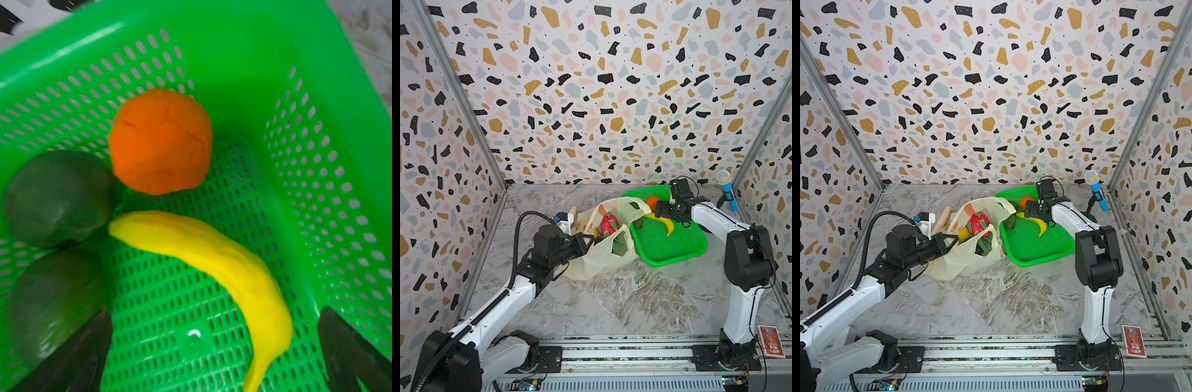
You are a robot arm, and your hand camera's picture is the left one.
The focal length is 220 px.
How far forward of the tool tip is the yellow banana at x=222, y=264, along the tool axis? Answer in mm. 45 millimeters
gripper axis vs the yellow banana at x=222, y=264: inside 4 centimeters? yes
